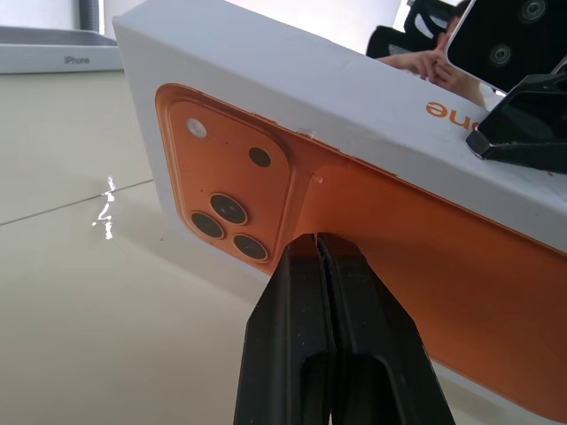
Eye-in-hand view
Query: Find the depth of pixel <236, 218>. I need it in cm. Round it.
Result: about 12 centimetres
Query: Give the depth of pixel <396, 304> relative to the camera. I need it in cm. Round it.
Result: about 7 centimetres
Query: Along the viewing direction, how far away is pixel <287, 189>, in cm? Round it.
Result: about 10 centimetres
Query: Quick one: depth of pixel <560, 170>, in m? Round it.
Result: about 0.08 metres
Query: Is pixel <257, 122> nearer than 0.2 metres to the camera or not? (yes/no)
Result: yes
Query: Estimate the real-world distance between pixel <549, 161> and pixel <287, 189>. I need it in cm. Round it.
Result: about 6 centimetres
